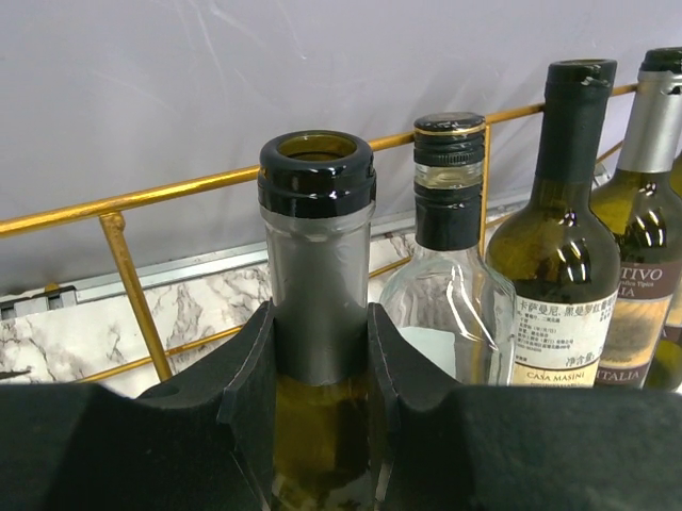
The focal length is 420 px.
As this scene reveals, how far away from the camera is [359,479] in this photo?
0.121m

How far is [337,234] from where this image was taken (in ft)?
0.324

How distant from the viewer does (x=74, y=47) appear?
16.6cm

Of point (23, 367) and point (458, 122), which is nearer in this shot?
point (458, 122)

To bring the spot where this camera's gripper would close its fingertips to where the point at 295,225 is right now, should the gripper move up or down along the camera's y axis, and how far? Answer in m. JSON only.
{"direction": "up", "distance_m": 0.027}

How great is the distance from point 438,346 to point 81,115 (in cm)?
20.0

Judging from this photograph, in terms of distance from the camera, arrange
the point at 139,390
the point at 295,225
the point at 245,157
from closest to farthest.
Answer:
the point at 295,225
the point at 245,157
the point at 139,390

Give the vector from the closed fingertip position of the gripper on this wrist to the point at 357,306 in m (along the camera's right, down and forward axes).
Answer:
(0.010, -0.006, -0.034)

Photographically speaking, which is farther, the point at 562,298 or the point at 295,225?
the point at 562,298

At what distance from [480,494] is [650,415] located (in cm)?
1.6

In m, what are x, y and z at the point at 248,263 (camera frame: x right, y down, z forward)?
(-0.083, 0.002, 0.365)

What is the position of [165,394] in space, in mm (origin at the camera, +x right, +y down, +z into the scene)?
(-31, 23, 71)

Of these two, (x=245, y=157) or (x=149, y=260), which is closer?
(x=245, y=157)

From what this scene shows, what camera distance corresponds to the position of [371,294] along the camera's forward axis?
15.00 inches

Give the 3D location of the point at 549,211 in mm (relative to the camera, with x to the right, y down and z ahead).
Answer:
(111, -27, 225)

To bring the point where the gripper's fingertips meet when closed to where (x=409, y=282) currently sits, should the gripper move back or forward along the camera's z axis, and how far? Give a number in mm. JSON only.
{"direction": "forward", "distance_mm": 44}

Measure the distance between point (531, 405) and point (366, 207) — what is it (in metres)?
0.072

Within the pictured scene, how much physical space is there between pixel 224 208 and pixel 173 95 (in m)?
0.122

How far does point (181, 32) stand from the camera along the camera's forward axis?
17.5 centimetres

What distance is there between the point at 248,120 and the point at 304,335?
0.167 m

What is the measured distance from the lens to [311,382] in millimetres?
120

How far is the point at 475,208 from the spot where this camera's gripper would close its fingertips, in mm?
79

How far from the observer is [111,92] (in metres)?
0.190

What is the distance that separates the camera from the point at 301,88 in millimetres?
231

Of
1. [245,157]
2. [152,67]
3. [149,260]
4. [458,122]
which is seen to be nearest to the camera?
[458,122]

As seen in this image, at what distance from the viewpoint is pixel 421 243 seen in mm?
187

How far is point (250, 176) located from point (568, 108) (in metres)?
0.156
